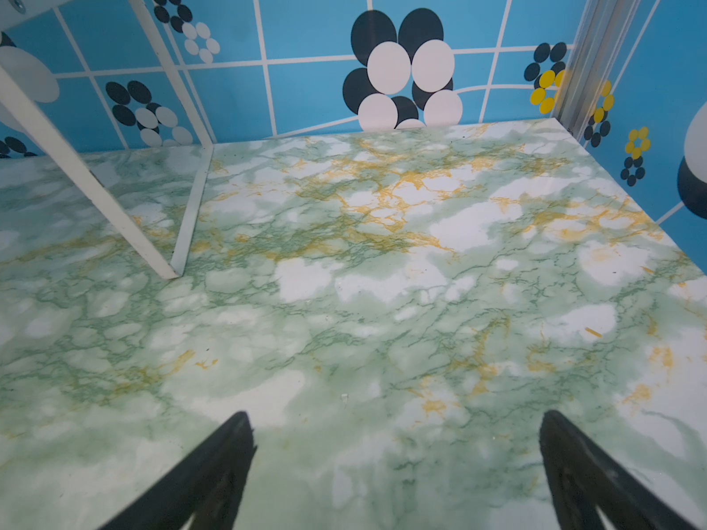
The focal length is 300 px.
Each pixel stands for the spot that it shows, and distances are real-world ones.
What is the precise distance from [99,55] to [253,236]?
302 mm

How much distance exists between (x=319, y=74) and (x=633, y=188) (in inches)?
15.72

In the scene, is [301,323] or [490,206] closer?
[301,323]

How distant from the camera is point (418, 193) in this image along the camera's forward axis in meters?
0.290

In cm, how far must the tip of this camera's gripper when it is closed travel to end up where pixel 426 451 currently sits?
7.9

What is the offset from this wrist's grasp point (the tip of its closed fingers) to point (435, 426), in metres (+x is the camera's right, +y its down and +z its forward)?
(0.033, 0.036, 0.067)

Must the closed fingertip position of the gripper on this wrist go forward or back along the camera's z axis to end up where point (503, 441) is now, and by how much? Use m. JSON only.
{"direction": "forward", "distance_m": 0.056}

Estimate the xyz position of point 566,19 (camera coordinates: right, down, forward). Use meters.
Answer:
(0.253, -0.277, 0.314)

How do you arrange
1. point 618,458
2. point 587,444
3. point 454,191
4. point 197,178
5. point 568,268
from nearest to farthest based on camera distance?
point 587,444
point 618,458
point 568,268
point 454,191
point 197,178

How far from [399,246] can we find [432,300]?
57mm

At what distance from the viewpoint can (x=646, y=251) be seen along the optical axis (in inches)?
8.16

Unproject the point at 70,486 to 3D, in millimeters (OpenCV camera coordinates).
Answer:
(-141, 105, 178)

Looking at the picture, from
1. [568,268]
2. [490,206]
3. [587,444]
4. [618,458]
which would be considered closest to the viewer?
[587,444]

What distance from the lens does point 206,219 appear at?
0.304 meters

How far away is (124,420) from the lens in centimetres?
19.4

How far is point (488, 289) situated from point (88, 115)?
0.527 m

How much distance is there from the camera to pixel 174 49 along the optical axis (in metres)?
0.371

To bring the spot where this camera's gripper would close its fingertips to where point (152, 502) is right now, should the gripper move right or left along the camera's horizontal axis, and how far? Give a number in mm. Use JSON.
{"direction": "left", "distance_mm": 53}

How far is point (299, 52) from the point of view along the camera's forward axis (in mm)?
364

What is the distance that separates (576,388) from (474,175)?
20.9cm

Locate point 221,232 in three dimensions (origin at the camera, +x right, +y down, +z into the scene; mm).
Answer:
(-117, -29, 290)

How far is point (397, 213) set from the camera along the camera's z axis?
0.901ft

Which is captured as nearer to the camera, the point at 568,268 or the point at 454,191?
the point at 568,268

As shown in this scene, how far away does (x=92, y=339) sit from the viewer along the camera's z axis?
0.234 m

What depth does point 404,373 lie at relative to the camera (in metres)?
0.182

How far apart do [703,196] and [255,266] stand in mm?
403

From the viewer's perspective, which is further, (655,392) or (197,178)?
(197,178)
